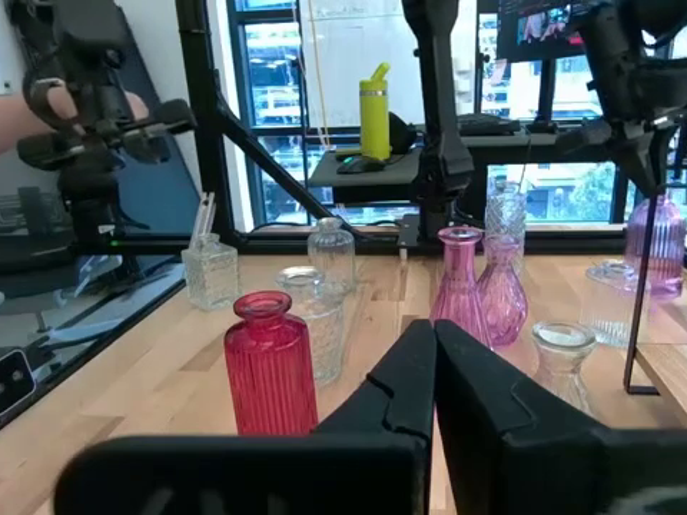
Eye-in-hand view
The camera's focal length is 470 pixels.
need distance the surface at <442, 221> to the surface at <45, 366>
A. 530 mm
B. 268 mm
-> A
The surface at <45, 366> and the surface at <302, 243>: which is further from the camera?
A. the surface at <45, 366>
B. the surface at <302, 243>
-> B
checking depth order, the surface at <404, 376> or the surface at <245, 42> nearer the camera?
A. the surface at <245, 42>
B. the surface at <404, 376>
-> B
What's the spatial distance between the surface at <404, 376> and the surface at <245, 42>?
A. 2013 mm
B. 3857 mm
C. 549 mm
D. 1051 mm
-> B
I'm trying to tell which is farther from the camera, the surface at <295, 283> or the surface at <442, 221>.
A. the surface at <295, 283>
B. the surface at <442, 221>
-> B
